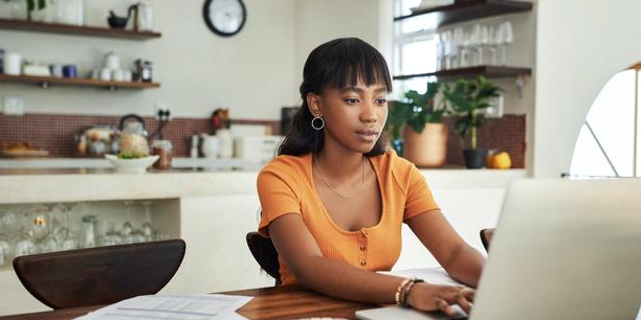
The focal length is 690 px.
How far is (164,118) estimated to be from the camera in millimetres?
5850

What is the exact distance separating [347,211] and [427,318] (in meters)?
0.56

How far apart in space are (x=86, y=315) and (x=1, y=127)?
463cm

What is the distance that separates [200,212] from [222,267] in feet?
0.85

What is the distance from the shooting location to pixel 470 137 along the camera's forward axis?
4.31 meters

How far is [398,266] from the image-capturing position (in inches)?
132

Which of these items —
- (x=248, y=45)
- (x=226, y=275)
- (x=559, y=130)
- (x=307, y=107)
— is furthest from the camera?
(x=248, y=45)

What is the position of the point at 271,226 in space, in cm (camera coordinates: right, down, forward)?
(-11, 15, 156)

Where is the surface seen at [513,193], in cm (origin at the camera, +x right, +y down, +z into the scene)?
(24, 4, 85)

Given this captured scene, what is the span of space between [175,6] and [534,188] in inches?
215

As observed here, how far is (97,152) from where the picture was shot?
5.30 m

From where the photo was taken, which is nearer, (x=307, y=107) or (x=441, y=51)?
(x=307, y=107)

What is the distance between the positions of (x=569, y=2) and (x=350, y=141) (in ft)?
9.37

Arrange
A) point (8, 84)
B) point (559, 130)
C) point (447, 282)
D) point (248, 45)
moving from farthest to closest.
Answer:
point (248, 45)
point (8, 84)
point (559, 130)
point (447, 282)

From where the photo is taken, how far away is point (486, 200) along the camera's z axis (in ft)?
12.2

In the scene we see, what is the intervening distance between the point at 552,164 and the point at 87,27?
11.7 ft

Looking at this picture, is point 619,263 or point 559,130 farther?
point 559,130

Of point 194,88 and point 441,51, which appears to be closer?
point 441,51

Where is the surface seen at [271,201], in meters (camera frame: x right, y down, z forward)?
(-0.11, 0.09, 1.56)

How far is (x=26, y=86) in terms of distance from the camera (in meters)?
5.33

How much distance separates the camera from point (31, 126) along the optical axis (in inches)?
212

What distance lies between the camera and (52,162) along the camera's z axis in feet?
15.8

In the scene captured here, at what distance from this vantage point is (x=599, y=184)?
93 cm
